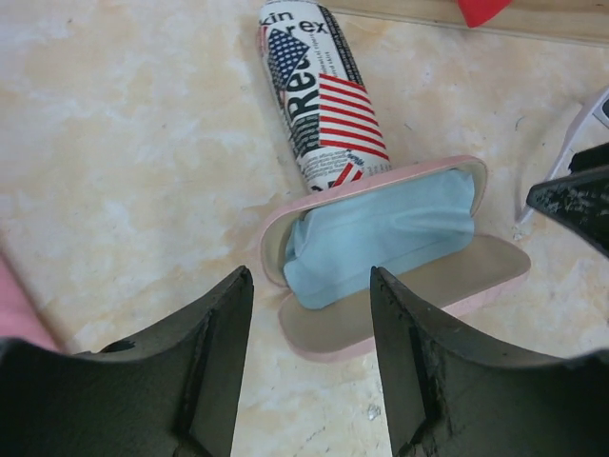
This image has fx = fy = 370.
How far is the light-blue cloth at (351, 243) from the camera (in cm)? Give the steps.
Physical span ~ 13.6 cm
Opposite edges: (284, 272), (474, 192)
Apparent span = sqrt((474 - 284)**2 + (272 - 192)**2) = 206 px
Depth = focal length * physical span / apparent span = 370 * 13.6 / 206 = 24.4 cm
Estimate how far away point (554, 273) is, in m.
0.28
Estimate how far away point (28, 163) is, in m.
0.23
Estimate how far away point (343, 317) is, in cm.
21.6
